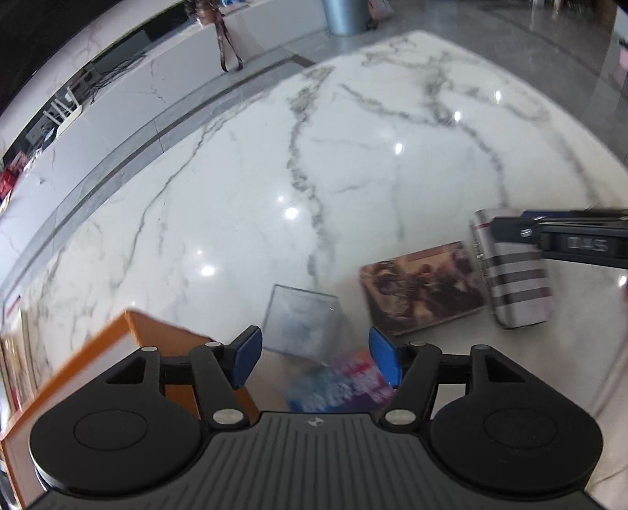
farther from camera (point (442, 323) vs point (382, 175)): point (382, 175)
farther from camera (point (95, 306) vs point (92, 364)): point (95, 306)
farther from camera (point (76, 362) vs point (265, 405)): point (265, 405)
distance from camera to point (97, 172): 145.2 cm
